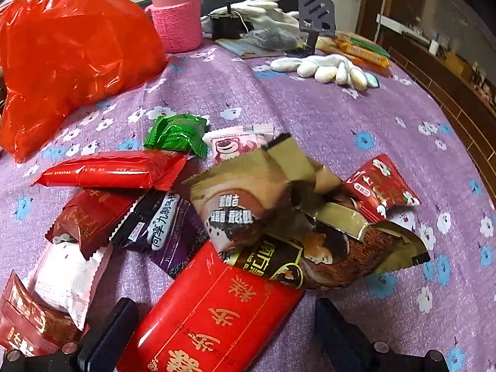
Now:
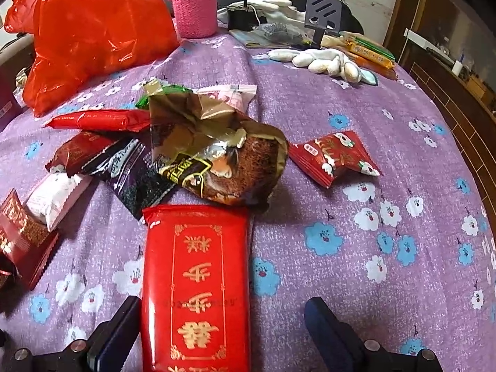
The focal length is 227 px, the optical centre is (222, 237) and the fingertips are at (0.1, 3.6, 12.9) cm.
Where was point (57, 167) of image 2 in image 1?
[62, 236]
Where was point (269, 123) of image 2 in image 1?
[303, 155]
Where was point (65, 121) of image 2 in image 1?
[60, 177]
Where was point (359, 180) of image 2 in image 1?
[400, 210]
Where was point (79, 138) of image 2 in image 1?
[86, 202]
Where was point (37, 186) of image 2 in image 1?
[40, 261]
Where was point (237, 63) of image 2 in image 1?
[245, 80]
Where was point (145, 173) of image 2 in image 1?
[195, 240]
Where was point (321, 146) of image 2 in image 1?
[371, 185]
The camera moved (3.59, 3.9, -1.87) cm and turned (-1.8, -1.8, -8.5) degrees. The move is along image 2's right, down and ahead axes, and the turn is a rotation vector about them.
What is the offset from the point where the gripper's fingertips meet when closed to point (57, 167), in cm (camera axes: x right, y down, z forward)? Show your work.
Match in image 1: (62, 236)
Lens distortion: too large to triangulate
Estimated depth ≈ 14.7 cm
Right of the camera ≈ -13.9 cm
Down from the camera ≈ -5.9 cm
Offset = (right, down, depth) − fingertips = (-13.9, -5.9, 14.7) − (0.1, 3.6, 12.9) = (-14.0, -9.5, 1.8) cm
Is that point where the fingertips would close? no
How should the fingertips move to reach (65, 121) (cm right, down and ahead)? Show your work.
Match in image 1: (60, 177)
Lens distortion: too large to triangulate
Estimated depth ≈ 13.6 cm
Right of the camera ≈ -13.1 cm
Down from the camera ≈ -9.6 cm
Offset = (right, down, depth) − fingertips = (-13.1, -9.6, 13.6) − (0.1, 3.6, 12.9) = (-13.2, -13.2, 0.7) cm
Is that point where the fingertips would close? no
